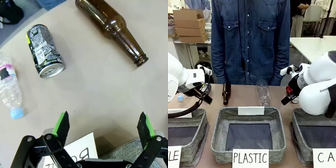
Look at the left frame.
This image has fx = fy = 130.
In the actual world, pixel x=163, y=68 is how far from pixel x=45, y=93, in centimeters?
26.1 centimeters

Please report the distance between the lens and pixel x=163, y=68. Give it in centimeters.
24.1 centimeters

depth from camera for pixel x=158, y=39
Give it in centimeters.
25.1 centimeters

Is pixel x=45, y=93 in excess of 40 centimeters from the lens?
no

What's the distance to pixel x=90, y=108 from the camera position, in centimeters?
24.8 centimeters

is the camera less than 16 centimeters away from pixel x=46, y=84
no

